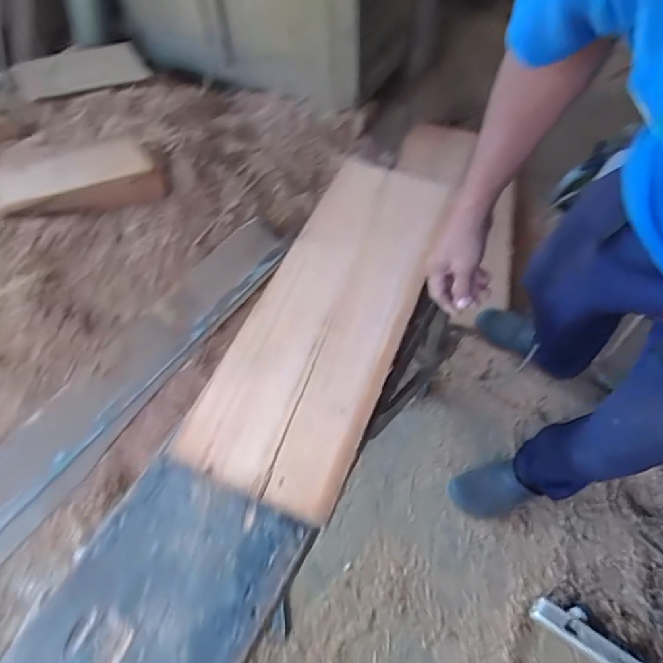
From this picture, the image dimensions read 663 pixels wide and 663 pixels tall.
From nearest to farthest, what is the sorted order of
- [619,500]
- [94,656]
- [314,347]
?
[94,656] → [314,347] → [619,500]

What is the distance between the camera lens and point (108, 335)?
1129mm

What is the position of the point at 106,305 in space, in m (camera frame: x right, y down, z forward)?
(-0.534, -0.062, 1.146)

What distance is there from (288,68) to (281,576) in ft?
5.57

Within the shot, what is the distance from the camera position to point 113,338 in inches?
44.62

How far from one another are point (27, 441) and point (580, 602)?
1.25 m

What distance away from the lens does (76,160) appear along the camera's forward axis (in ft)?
4.20

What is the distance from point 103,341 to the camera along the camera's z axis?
1126 millimetres

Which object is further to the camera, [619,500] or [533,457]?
[619,500]

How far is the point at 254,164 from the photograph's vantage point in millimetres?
1478

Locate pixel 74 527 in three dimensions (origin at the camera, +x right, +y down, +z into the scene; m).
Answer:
(-0.566, 0.432, 1.057)

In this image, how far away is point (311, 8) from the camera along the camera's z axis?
1620 millimetres

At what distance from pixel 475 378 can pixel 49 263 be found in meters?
1.09

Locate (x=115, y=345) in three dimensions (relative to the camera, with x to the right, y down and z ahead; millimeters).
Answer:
(-509, 33, 1134)

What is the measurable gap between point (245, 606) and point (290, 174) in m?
1.23

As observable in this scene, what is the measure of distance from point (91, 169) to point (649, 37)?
136.4 cm

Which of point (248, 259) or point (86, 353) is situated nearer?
point (86, 353)

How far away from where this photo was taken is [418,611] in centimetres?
102.1

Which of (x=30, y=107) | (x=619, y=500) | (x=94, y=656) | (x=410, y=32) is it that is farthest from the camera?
(x=410, y=32)

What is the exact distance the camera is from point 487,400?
129.0cm

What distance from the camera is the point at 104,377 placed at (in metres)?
1.13

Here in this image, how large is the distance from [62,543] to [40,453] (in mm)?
204

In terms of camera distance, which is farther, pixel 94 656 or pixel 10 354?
pixel 10 354
